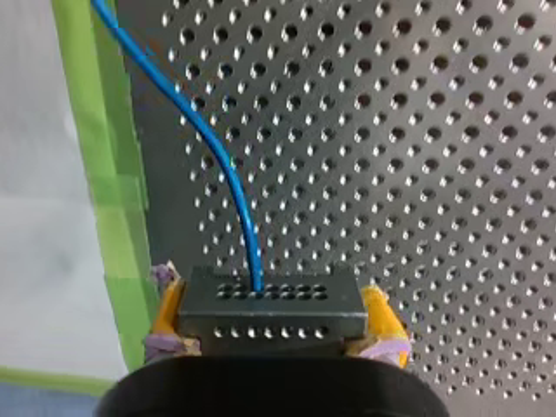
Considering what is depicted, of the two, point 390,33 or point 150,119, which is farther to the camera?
point 150,119

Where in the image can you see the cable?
(221, 157)

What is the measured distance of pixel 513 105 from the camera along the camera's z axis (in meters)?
0.292

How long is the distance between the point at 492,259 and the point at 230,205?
0.573ft

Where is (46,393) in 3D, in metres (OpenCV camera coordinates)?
(-0.259, 0.207, 0.576)

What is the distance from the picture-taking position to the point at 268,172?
1.106 ft

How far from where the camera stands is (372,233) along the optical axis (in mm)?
347

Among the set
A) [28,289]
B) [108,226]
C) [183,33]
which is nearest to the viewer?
[183,33]

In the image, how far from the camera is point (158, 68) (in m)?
0.315

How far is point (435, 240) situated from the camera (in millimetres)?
341

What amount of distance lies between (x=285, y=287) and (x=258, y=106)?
0.686 ft

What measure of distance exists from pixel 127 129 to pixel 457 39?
0.204m

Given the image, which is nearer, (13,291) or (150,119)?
(150,119)

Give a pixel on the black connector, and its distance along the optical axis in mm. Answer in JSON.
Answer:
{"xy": [270, 311], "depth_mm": 118}

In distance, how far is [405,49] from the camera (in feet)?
0.937

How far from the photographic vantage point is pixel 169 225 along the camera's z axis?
1.222 ft

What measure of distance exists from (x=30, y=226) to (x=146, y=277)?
9.8 cm

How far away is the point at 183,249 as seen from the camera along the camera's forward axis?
15.01 inches

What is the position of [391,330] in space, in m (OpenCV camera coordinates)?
(0.027, 0.029, 0.122)
